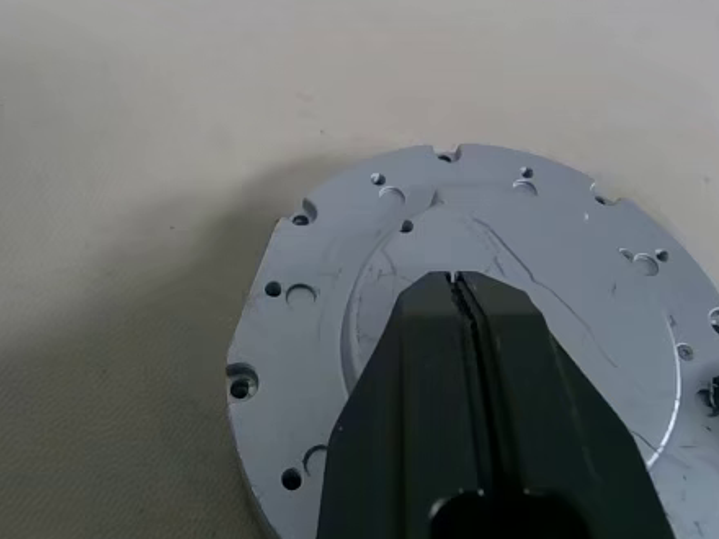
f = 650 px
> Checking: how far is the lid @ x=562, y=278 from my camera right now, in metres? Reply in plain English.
From where the picture was taken, the lid @ x=562, y=278 is about 0.118 metres away.
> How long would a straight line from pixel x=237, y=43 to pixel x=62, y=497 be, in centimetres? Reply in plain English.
A string stretched from pixel x=237, y=43 to pixel x=62, y=497 would measure 12.3 centimetres.
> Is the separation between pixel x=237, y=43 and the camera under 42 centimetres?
yes
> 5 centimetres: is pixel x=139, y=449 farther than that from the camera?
yes
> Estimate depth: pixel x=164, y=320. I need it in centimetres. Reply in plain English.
Pixel x=164, y=320 has a depth from the camera of 13.5 centimetres.
